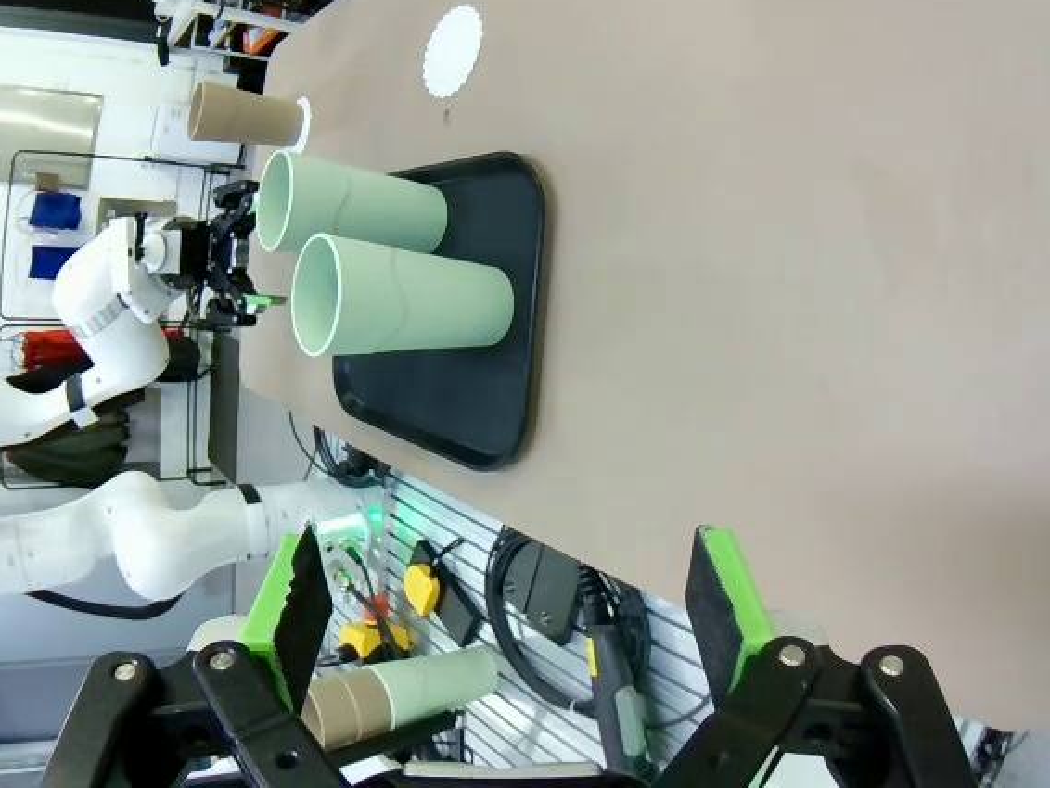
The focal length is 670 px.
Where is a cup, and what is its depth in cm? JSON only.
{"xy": [366, 297], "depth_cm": 44.2}
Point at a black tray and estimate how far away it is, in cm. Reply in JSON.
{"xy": [457, 403], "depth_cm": 59.8}
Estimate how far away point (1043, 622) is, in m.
0.226
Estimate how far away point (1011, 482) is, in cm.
24.9
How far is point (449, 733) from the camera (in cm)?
81.6
